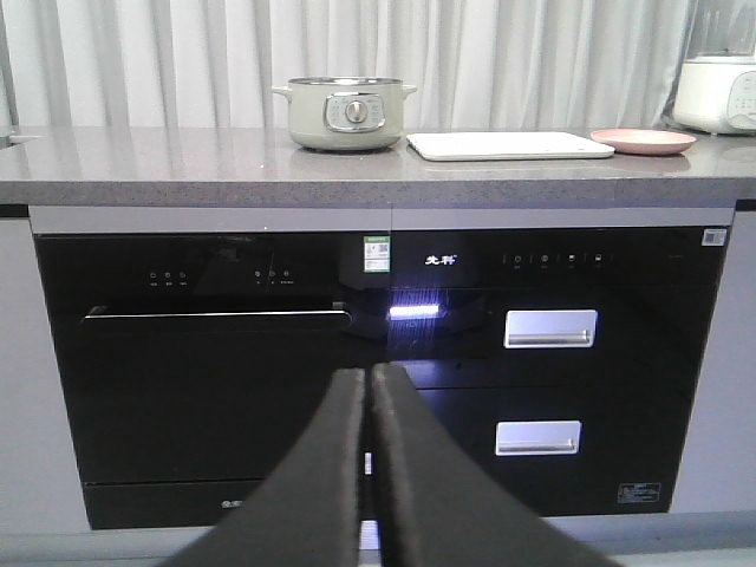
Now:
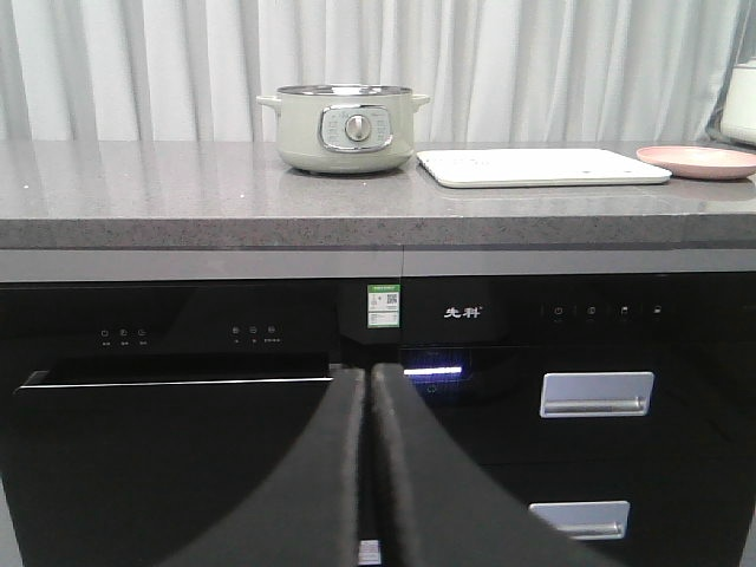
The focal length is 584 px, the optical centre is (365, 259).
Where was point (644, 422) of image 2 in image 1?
[590, 352]
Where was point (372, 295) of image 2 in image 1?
[367, 245]
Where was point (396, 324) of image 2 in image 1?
[386, 269]
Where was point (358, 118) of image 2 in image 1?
[356, 104]
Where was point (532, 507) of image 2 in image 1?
[499, 426]
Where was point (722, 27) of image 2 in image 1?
[674, 28]
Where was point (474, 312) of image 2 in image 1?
[449, 259]
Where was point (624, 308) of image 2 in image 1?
[571, 257]
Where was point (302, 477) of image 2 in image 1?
on the gripper
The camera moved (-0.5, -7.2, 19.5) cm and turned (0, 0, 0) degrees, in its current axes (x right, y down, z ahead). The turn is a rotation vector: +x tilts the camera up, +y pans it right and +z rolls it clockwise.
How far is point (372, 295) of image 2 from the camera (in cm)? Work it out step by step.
Same point in image 1: (367, 245)
Lens distortion: small
Corrected for the turn = (367, 245) rotated by (0, 0, 0) degrees = (367, 245)
Shift in y = 245 - 295 = -50 px
Pixels from centre = 245 - 259 = -14 px
Depth = (focal length * move down - pixels from centre * move ahead) / shift = (584 * (-7.2) - (-14) * 19.5) / (-50) = (-4204.8 - (-273)) / (-50) = -3931.8 / (-50) = 78.6 cm
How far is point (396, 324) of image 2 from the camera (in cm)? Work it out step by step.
Same point in image 1: (386, 269)
Lens distortion: small
Corrected for the turn = (386, 269) rotated by (0, 0, 0) degrees = (386, 269)
Shift in y = 269 - 324 = -55 px
Pixels from centre = 269 - 259 = 10 px
Depth = (focal length * move down - pixels from centre * move ahead) / shift = (584 * (-7.2) - 10 * 19.5) / (-55) = (-4204.8 - 195) / (-55) = -4399.8 / (-55) = 80.0 cm
